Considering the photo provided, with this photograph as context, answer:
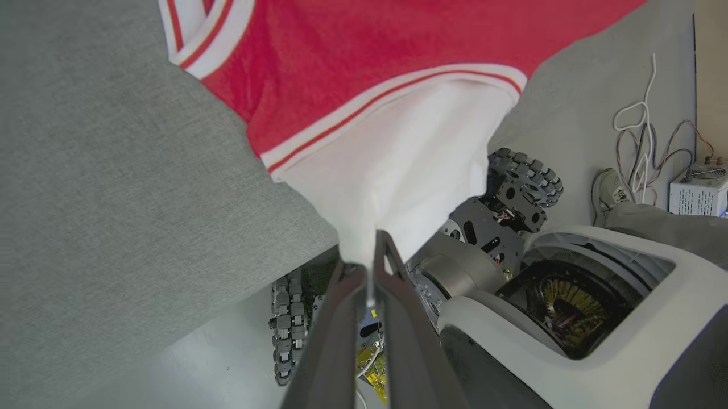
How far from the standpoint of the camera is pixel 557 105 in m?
0.341

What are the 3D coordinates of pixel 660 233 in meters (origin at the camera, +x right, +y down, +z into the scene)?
(0.822, 0.047, 0.733)

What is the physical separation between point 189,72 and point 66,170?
0.091 meters

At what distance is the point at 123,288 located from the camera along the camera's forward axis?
0.600ft

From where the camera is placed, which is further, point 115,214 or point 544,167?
point 544,167

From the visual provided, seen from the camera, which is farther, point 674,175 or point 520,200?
point 674,175

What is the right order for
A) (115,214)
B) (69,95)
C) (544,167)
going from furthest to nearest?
(544,167)
(115,214)
(69,95)

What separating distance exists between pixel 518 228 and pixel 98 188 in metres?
0.709

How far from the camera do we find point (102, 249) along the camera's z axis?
0.172 meters

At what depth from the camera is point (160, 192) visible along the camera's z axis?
174mm

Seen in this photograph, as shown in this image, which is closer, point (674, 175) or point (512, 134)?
point (512, 134)

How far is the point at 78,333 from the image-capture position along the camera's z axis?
0.179m

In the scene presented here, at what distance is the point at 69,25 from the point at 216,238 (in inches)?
5.61

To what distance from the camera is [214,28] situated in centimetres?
15.7

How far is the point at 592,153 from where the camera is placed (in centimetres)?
87.2

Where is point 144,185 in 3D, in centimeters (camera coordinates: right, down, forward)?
(-13.8, -2.0, 16.9)

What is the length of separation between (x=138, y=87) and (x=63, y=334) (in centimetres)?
17.2

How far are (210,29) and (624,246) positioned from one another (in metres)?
0.406

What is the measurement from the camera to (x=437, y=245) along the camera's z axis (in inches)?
20.21

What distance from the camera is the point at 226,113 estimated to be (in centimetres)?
17.3

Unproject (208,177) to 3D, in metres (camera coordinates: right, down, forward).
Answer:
(-0.103, -0.026, 0.182)

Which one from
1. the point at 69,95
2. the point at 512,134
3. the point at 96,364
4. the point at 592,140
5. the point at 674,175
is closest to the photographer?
the point at 69,95

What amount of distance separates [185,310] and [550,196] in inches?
26.22
